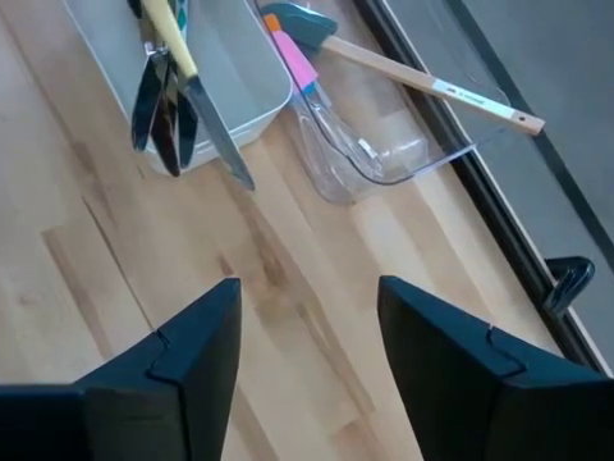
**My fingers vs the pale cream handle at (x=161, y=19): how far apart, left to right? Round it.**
4 in to the left.

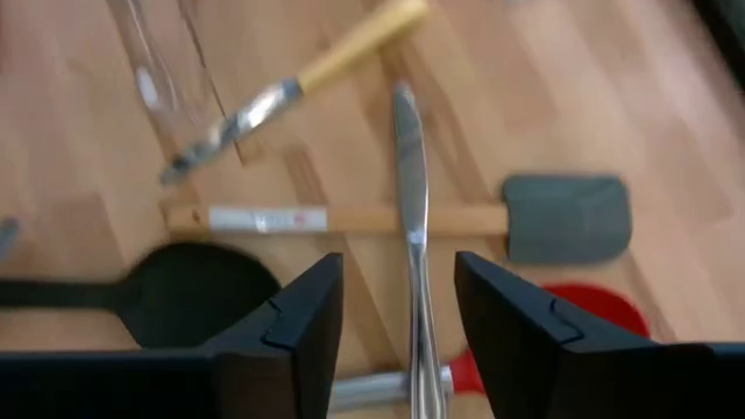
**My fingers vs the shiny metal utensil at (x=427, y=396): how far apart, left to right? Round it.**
1 in to the right.

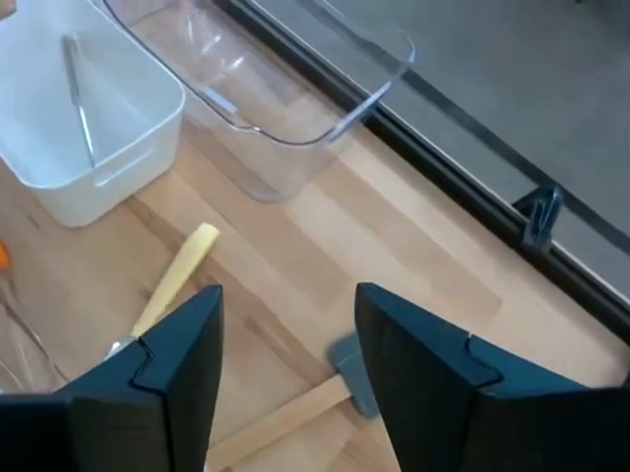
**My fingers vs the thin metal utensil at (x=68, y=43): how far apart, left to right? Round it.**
8 in to the left.

